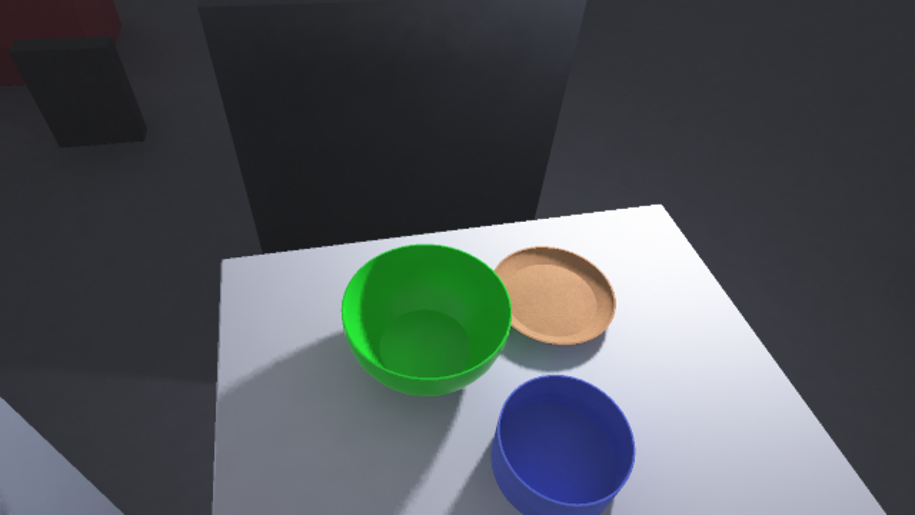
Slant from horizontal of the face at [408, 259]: 83°
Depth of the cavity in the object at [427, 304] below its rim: 2.6 inches
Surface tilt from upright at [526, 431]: 90°
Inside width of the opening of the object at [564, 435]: 4.3 inches
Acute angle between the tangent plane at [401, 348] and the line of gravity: 90°
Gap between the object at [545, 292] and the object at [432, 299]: 0.8 inches
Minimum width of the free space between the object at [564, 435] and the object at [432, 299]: 1.1 inches
